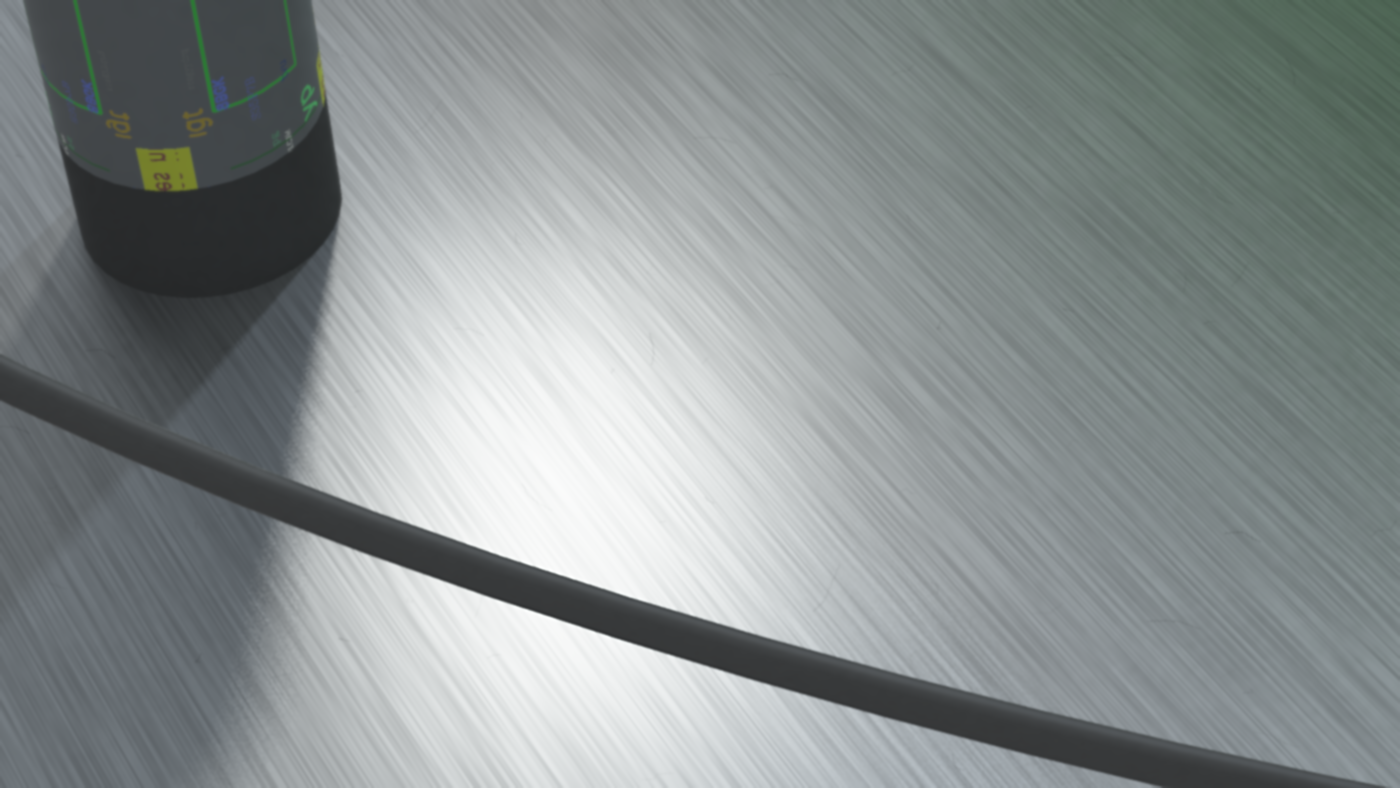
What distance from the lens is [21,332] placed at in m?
0.810

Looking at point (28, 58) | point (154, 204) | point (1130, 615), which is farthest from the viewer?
point (28, 58)

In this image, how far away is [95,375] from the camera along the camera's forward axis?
797 millimetres

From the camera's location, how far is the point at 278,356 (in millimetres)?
800

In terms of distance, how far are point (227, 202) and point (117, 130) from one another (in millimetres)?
37

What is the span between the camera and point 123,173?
788 millimetres

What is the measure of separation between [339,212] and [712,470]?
150mm

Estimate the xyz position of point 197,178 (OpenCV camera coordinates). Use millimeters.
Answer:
(-136, -58, 787)

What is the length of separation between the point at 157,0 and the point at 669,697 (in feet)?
0.726

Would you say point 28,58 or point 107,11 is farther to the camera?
point 28,58

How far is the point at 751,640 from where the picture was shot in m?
0.422

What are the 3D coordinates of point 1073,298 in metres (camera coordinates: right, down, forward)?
(0.103, -0.026, 0.806)

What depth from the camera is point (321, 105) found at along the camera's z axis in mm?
811

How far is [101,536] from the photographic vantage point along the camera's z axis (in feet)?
2.475

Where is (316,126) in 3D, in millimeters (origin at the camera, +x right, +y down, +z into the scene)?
(-107, -74, 809)

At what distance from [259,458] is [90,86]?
108 mm

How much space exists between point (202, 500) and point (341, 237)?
10.6cm

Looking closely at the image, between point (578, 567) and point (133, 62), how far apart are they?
0.176 meters

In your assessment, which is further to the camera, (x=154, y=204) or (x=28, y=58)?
(x=28, y=58)

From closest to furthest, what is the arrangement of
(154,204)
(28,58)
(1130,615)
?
(1130,615)
(154,204)
(28,58)

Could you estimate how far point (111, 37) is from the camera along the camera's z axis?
0.753 metres

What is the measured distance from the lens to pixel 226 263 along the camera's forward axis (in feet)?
2.659

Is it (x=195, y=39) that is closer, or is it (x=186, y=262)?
(x=195, y=39)
